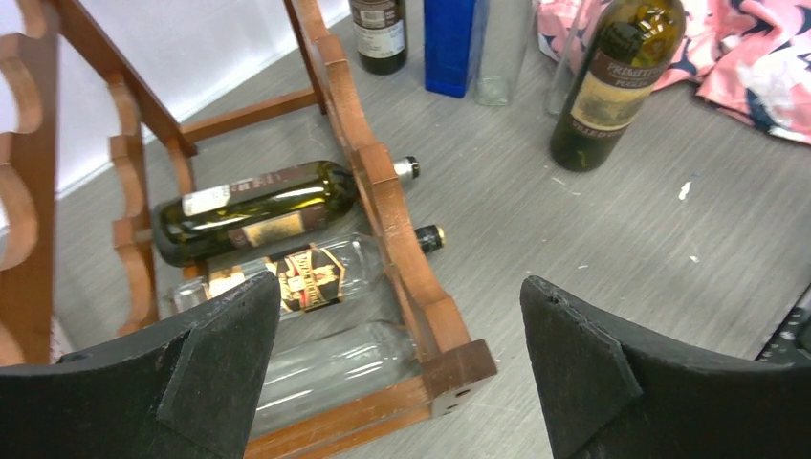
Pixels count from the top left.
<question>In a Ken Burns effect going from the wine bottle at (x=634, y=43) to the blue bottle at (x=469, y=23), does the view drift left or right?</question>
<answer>left</answer>
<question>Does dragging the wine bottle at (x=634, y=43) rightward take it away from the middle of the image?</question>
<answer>yes</answer>
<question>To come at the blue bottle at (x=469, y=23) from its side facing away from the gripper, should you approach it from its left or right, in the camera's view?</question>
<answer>right</answer>
